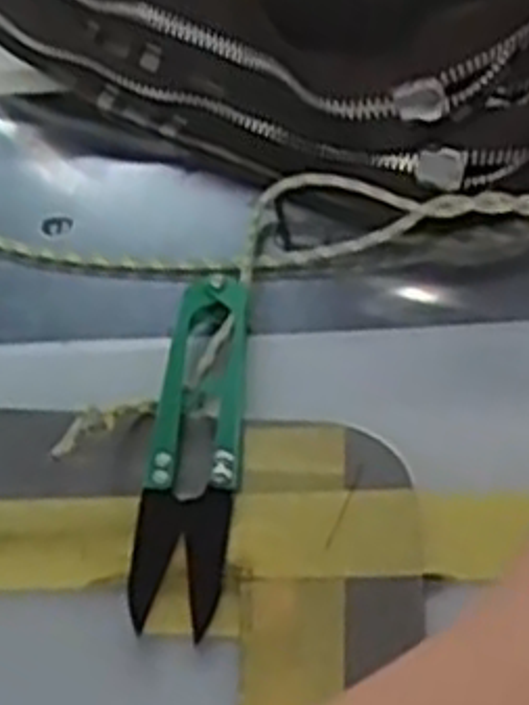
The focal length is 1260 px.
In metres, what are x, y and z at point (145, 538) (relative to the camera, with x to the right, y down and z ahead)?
(-0.027, 0.043, 0.290)

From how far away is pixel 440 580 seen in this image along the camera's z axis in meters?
0.278

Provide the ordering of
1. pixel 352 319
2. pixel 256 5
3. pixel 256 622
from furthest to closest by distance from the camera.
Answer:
pixel 256 5 > pixel 352 319 > pixel 256 622

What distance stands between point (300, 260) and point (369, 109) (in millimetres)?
46

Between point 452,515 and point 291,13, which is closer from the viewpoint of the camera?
point 452,515

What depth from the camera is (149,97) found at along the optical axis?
41.1 cm

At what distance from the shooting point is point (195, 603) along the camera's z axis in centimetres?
27.8

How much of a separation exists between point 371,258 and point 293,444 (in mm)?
71

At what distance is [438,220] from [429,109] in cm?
3.3

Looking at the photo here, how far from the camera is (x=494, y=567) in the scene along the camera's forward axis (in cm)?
27.9

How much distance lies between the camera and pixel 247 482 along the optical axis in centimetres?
30.1

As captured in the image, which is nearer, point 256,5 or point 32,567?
point 32,567

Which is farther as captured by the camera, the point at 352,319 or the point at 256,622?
the point at 352,319

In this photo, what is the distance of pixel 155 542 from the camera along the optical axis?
289 millimetres

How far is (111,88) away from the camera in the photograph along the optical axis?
1.372ft

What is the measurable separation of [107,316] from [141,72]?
9.8cm

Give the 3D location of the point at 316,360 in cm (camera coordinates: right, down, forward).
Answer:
(1.4, 0.2, 33.4)

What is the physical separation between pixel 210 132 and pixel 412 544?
17.2 centimetres

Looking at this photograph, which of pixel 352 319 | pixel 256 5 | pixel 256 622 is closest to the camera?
pixel 256 622

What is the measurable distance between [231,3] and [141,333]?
0.119 m

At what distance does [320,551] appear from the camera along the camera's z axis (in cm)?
28.7

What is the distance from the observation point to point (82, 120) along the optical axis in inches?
17.19

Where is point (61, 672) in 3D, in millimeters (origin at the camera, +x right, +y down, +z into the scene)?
(-43, 68, 269)
